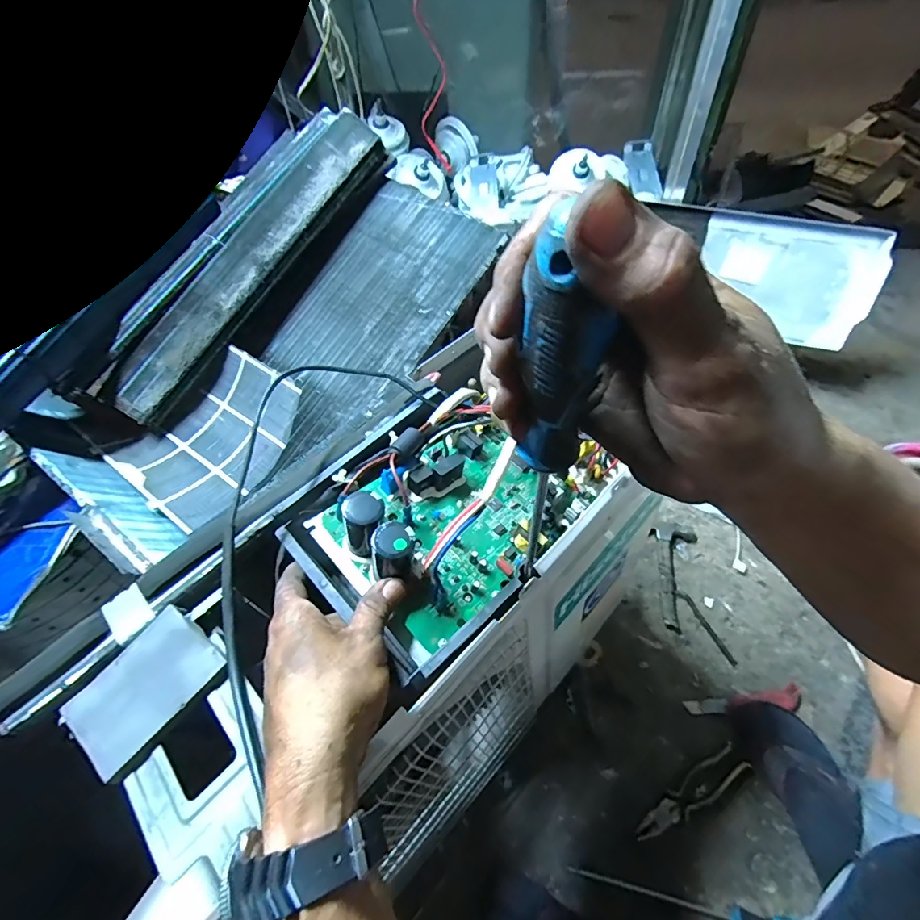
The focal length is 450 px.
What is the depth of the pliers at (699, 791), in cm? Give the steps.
Edge pixels: (637, 840), (739, 753)
Real size across the line of sight ≈ 19.1 cm
Size in the image = √((739 − 637)² + (840 − 753)²) = 134 px
Depth = focal length × real size / size in the image = 450 × 19.1 / 134 = 64.1 cm
